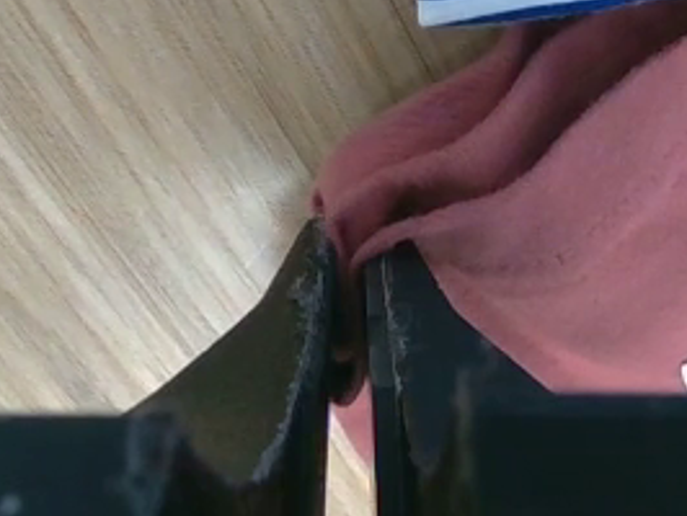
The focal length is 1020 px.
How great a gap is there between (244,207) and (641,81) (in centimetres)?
6.5

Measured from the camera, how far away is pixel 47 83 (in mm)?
150

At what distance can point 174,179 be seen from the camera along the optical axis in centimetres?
16.0

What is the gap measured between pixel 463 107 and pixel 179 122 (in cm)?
4.3

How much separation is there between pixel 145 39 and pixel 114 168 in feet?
0.073

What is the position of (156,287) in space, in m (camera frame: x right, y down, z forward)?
(-0.031, 0.005, 0.171)

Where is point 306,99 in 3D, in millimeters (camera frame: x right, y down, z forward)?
(-6, -24, 154)

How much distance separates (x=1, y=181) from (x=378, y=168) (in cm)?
5.9

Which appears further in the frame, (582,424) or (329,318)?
(329,318)

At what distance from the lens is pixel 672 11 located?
13.8 cm

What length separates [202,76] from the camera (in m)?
0.151

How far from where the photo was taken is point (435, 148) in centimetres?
14.8

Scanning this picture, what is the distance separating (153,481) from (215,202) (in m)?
0.127

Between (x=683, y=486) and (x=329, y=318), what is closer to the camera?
(x=683, y=486)

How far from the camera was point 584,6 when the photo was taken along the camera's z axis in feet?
0.410

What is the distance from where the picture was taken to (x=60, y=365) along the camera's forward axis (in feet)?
0.585

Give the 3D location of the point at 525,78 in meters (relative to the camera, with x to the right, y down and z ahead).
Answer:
(0.026, -0.026, 0.142)

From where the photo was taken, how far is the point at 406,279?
0.121 metres

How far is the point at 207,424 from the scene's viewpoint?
8.1cm

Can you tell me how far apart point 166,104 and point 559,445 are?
127 millimetres
